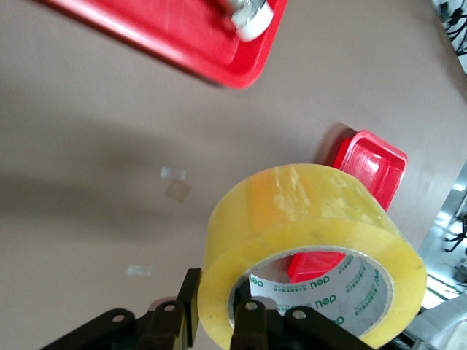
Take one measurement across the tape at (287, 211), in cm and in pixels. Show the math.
Real span ≈ 9.4 cm
Opposite edges: (204, 256), (417, 255)
Span in pixels = sqrt((417 - 204)^2 + (256 - 255)^2) = 213 px
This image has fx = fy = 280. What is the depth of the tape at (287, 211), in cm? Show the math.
Distance = focal length * real span / span in pixels = 280 * 9.4 / 213 = 12.4 cm
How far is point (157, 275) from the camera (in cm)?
37.6
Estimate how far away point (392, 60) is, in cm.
52.1
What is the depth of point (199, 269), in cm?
16.1
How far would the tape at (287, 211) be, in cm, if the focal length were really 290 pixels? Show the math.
Distance = focal length * real span / span in pixels = 290 * 9.4 / 213 = 12.8 cm
